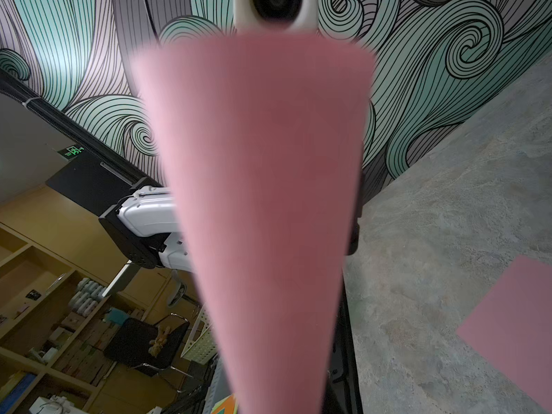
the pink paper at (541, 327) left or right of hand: right
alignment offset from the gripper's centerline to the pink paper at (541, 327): 251 mm to the right, 118 mm down
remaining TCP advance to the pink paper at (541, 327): 99 mm
